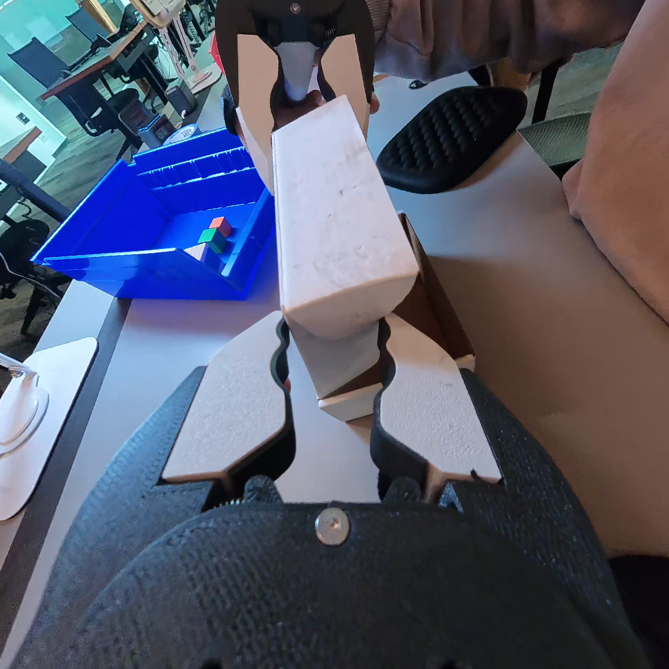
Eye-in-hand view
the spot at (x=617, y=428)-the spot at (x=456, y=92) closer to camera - the spot at (x=617, y=428)
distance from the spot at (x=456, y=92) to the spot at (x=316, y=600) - 51.5 cm
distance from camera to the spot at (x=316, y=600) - 4.2 cm
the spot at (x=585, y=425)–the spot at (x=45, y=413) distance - 56.7 cm
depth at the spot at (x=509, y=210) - 27.9 cm
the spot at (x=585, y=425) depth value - 18.0 cm
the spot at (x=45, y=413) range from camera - 36.3 cm
